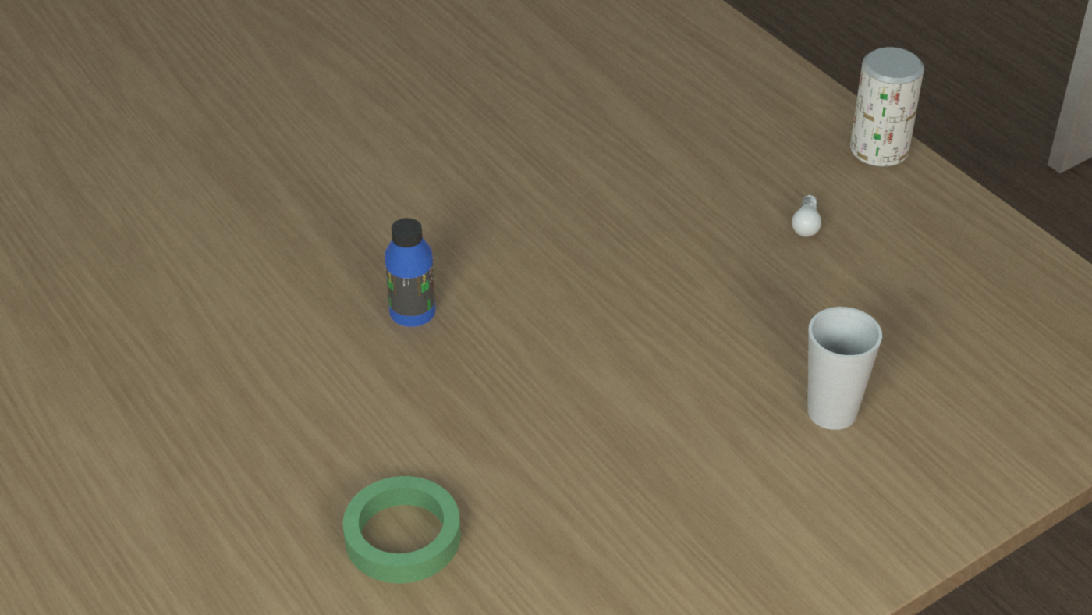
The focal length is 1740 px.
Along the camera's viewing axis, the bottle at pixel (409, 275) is 172 cm out.
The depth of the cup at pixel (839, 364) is 159 cm.
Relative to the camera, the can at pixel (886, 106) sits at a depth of 189 cm.
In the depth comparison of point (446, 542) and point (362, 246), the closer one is point (446, 542).
